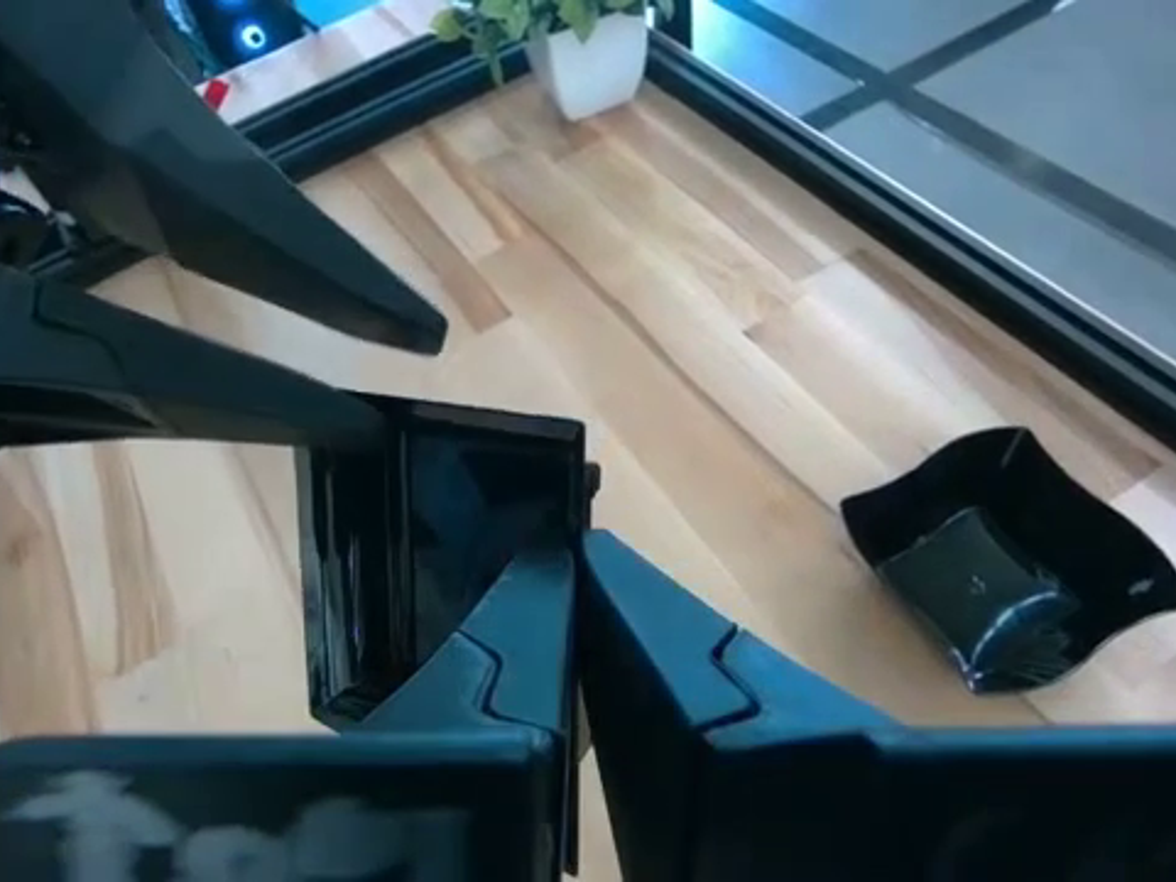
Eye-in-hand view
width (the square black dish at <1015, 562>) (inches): 3
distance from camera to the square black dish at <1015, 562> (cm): 31
